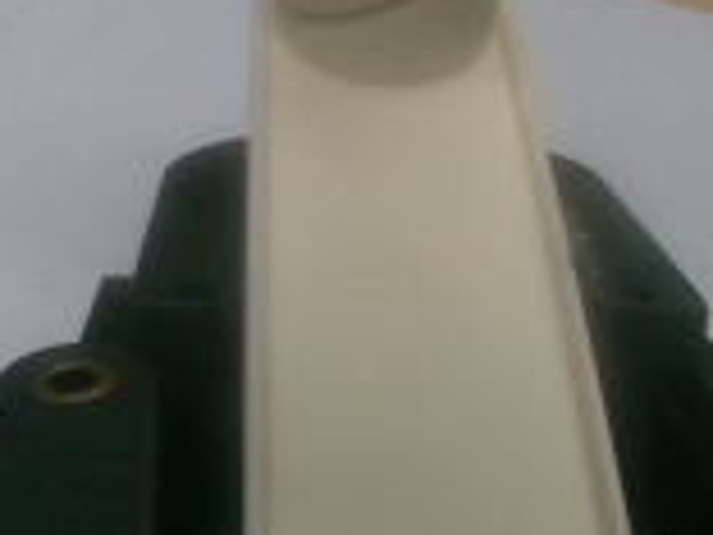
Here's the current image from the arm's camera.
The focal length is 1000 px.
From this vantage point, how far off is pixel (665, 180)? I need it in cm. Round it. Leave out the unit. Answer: 31
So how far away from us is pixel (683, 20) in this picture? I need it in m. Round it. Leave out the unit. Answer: 0.39
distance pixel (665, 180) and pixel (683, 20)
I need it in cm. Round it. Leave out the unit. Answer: 11
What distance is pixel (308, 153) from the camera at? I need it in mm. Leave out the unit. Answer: 93
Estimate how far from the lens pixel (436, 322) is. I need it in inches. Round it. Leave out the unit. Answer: 3
